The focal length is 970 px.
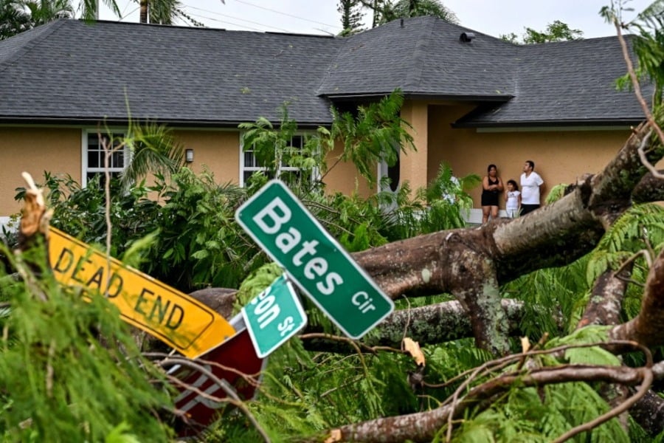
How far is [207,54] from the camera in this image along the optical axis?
22.3 meters

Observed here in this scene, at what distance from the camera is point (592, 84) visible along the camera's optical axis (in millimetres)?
20234

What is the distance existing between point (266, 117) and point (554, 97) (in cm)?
604

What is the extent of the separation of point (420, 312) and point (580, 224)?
0.85 metres

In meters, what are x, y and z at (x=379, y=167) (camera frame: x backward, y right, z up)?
(-20.78, 1.02, 1.17)

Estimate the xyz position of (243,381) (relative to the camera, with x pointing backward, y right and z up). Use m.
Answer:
(-2.63, -0.24, -0.43)

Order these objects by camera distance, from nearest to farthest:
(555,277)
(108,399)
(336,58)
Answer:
(108,399) < (555,277) < (336,58)

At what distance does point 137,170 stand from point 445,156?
15.5m

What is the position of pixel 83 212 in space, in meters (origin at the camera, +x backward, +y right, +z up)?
(-9.59, -2.46, 0.09)

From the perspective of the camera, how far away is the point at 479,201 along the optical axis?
827 inches

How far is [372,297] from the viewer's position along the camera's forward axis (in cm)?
235

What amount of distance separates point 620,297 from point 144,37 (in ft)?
64.9

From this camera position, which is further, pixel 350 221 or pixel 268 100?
pixel 268 100

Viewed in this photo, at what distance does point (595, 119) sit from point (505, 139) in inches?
102

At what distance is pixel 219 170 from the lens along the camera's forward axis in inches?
790

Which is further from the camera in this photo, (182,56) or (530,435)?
(182,56)

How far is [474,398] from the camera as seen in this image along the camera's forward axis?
253 cm

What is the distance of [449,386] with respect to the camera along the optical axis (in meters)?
3.69

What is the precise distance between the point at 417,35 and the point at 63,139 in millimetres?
8875

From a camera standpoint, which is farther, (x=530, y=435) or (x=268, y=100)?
(x=268, y=100)

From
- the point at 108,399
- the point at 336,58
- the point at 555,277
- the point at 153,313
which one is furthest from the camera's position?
the point at 336,58

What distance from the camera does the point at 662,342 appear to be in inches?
111

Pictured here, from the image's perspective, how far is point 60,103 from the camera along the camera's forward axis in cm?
1844
